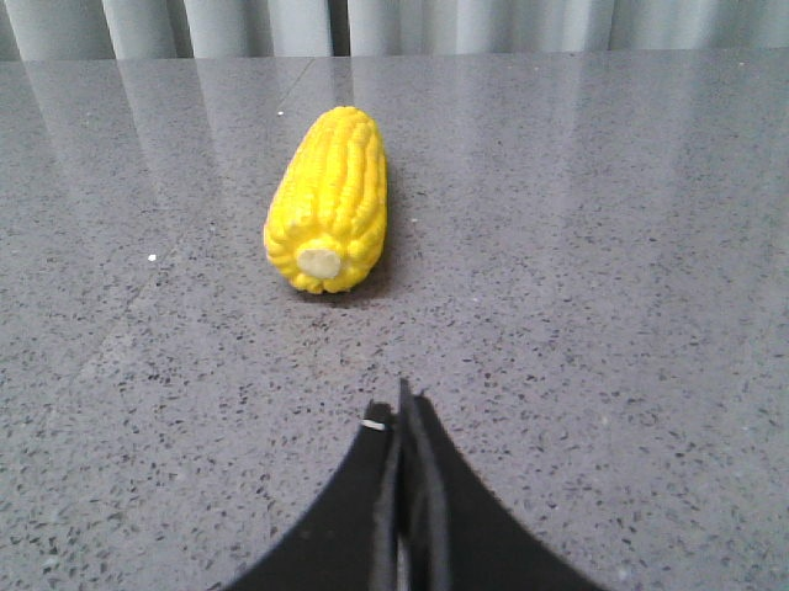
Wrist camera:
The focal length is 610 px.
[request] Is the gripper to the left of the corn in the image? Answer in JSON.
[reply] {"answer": false}
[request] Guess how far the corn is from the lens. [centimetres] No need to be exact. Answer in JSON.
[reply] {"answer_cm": 24}
